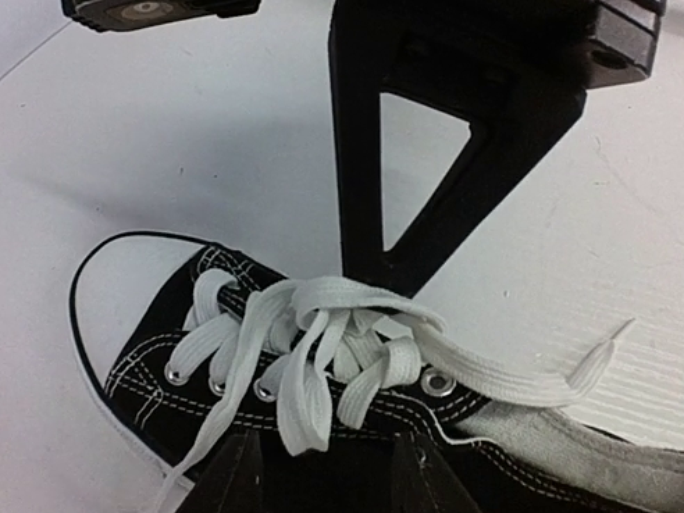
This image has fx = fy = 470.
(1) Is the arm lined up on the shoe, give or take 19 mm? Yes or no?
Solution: No
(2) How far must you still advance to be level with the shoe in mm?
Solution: 50 mm
